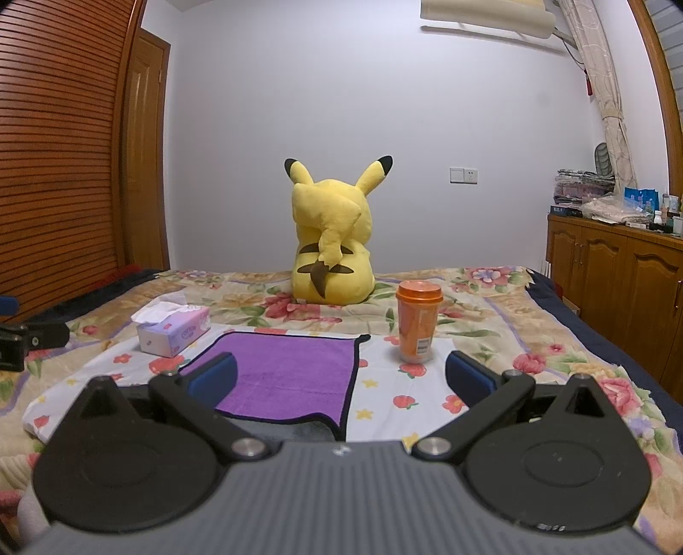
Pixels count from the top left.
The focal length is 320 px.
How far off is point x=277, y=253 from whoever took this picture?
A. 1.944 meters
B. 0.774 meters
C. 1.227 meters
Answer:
A
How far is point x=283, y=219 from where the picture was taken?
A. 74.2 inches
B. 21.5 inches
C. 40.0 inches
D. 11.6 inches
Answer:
A
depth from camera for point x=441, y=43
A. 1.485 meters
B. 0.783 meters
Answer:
A
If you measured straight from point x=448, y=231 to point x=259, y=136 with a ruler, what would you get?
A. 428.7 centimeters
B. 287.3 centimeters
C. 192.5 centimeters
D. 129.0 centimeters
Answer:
D
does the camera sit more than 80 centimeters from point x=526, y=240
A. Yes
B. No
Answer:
A
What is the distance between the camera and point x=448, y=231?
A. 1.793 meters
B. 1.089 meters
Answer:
A
